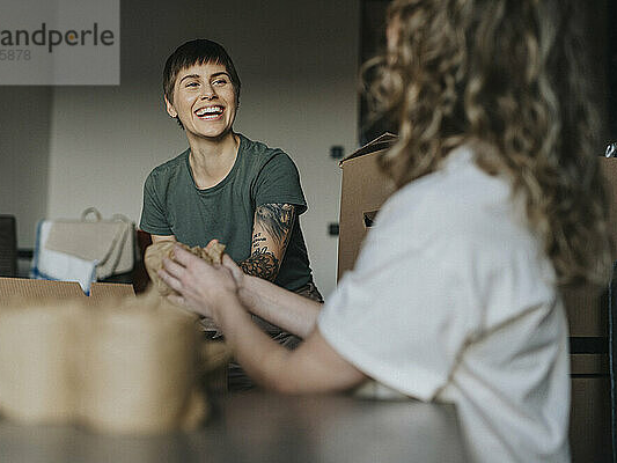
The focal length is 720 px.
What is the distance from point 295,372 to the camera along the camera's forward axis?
0.67 metres

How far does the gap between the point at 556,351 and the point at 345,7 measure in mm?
4384

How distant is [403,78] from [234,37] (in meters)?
4.36

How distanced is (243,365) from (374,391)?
0.14 meters

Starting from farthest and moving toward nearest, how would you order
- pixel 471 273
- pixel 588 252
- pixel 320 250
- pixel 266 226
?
pixel 320 250 → pixel 266 226 → pixel 588 252 → pixel 471 273

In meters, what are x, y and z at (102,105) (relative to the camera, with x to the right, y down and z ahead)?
(-1.46, -0.89, 5.08)

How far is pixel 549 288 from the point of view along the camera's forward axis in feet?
2.21

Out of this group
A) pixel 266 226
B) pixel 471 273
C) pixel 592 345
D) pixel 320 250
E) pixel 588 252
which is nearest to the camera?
pixel 471 273

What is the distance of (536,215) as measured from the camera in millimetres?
651

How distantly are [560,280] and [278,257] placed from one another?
0.99m

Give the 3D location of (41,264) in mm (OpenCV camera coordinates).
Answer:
(-1413, 174, 3789)

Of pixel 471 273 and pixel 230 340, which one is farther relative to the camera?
pixel 230 340

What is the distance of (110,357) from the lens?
485mm

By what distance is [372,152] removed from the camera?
1586 mm

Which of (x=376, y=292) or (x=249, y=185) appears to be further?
(x=249, y=185)

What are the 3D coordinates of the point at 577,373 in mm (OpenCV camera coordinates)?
(502, 265, 1362)

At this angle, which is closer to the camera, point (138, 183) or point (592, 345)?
point (592, 345)

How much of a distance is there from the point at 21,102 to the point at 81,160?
23.9 inches

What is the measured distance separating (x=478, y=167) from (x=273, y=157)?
3.83 ft

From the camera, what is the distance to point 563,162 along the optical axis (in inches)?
28.2

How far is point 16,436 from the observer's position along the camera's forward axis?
49cm

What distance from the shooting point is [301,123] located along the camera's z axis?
488 cm

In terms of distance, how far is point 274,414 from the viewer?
0.58m
